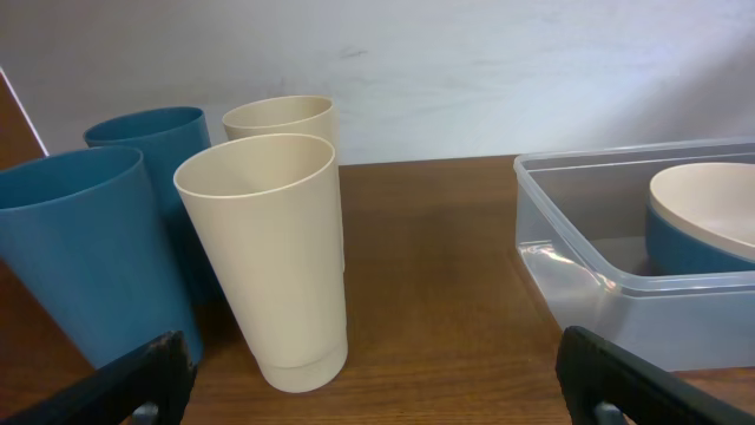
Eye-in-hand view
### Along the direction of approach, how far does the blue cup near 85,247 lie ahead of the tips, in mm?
109

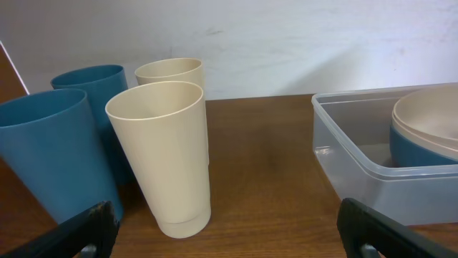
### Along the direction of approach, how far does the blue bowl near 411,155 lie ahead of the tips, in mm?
178

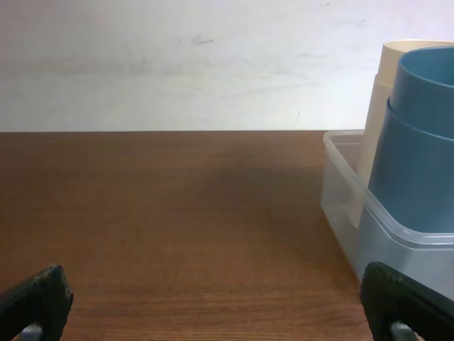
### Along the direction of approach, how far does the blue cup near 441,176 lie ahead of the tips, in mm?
103

